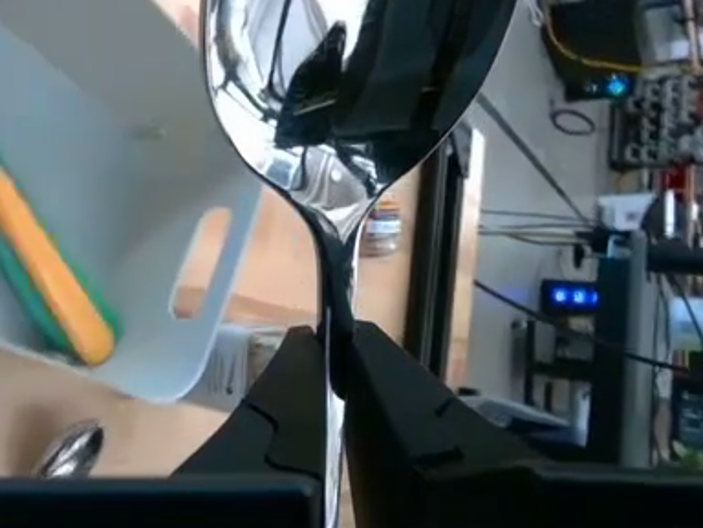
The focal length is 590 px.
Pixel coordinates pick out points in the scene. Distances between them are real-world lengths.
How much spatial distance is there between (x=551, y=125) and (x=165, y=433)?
457.3cm

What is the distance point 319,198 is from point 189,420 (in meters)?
0.288

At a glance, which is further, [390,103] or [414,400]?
[390,103]

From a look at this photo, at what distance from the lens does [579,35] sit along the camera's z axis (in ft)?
14.254

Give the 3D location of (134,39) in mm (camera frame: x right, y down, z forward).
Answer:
(-91, -94, 235)

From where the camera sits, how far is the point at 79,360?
0.251m

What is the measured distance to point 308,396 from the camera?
0.251 feet

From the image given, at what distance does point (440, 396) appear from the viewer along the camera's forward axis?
0.258ft

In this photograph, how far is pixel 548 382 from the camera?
390.9 cm

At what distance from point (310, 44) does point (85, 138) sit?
0.222m

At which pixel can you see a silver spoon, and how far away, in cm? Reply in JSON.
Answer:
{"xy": [323, 112], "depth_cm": 9.7}

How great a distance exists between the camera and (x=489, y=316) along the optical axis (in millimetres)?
3615

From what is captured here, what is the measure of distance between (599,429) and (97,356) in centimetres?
85.1

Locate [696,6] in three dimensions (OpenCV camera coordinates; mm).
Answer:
(2376, -1796, 4411)

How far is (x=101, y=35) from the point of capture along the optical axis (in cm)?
23.5

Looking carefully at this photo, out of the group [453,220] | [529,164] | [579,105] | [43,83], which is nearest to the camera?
[43,83]

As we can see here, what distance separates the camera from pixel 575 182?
4.979 m

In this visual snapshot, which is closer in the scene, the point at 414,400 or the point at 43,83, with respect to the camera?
the point at 414,400
